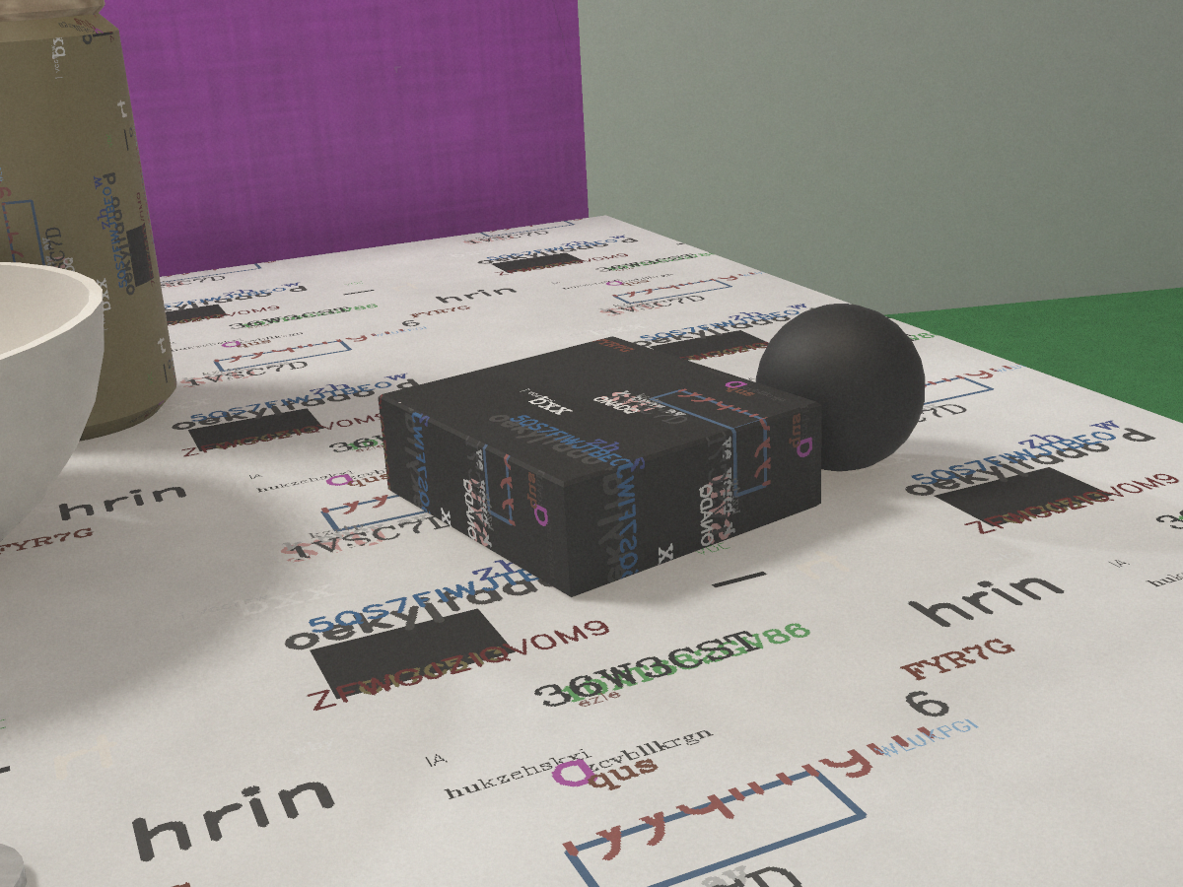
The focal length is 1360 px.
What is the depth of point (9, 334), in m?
0.365
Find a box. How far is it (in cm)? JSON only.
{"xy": [601, 458], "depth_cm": 29.5}
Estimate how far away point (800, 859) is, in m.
0.207
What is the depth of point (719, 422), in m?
0.313
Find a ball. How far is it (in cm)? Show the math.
Location: (850, 380)
Edge pixels: (799, 316), (898, 447)
Apparent span = √((898 - 799)² + (447 - 316)²) = 164 px
Actual span ≈ 4.1 cm
Distance = focal length · actual span / apparent span = 1360 · 4.1 / 164 = 34.0 cm
